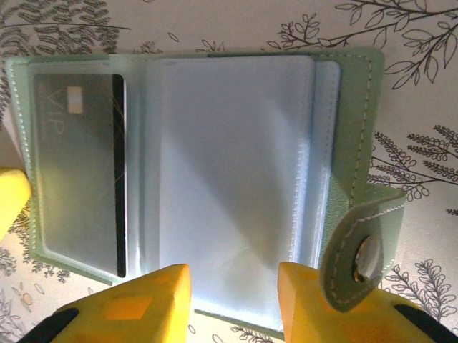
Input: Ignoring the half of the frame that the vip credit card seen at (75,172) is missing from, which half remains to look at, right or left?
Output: left
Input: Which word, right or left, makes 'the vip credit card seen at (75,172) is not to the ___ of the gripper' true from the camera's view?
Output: right
